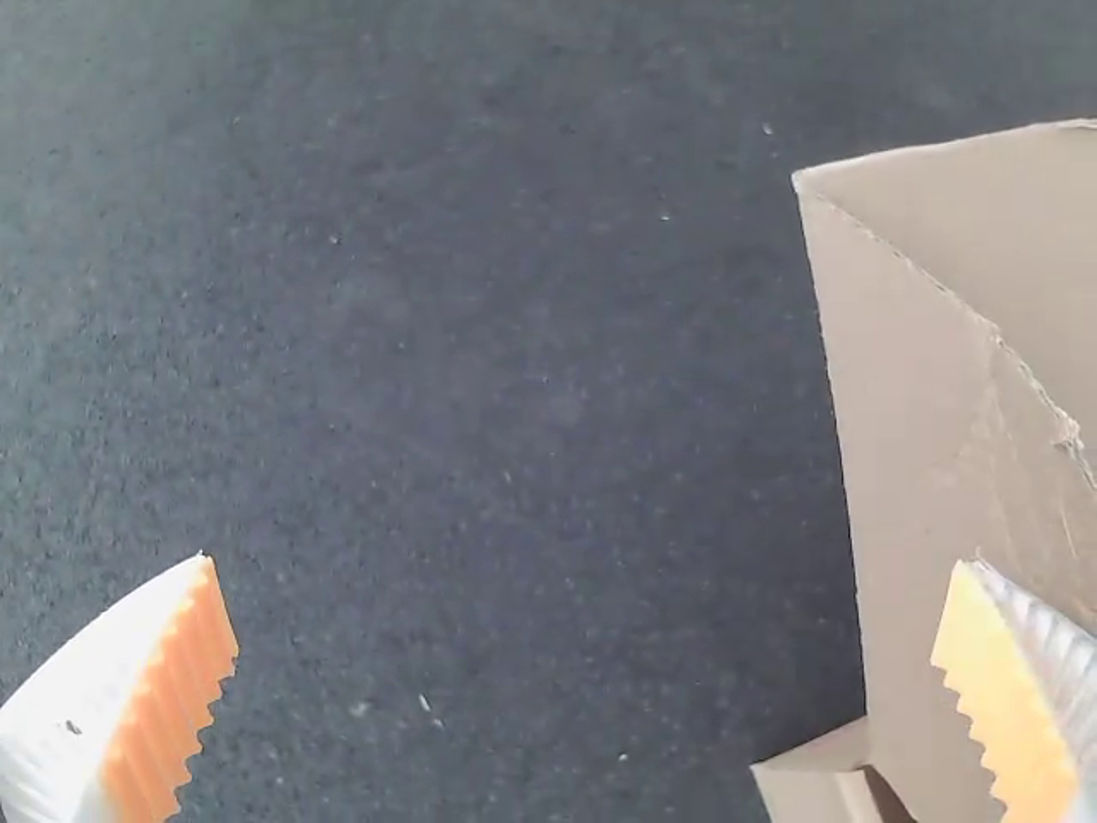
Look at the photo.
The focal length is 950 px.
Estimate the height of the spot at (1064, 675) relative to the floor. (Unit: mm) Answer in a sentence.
Measured up from the floor, the spot at (1064, 675) is at 190 millimetres.
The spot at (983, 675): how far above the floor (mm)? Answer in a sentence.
Relative to the floor, the height of the spot at (983, 675) is 175 millimetres.
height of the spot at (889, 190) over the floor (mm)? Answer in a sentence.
The spot at (889, 190) is 158 millimetres above the floor.
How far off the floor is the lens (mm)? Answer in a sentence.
The lens's height over the floor is 286 millimetres.
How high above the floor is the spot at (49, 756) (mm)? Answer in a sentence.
Measured up from the floor, the spot at (49, 756) is at 193 millimetres.
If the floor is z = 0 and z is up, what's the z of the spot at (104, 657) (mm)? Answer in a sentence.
Relative to the floor, the height of the spot at (104, 657) is 179 millimetres.
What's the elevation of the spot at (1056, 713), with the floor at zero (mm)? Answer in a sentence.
Relative to the floor, the height of the spot at (1056, 713) is 194 millimetres.
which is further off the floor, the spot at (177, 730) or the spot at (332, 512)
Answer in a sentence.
Of the spot at (177, 730) and the spot at (332, 512), the spot at (177, 730) is higher.
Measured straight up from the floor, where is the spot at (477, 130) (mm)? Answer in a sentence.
Measured up from the floor, the spot at (477, 130) is at 0 millimetres.
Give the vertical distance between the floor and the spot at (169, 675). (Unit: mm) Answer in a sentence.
The spot at (169, 675) is 174 millimetres above the floor.
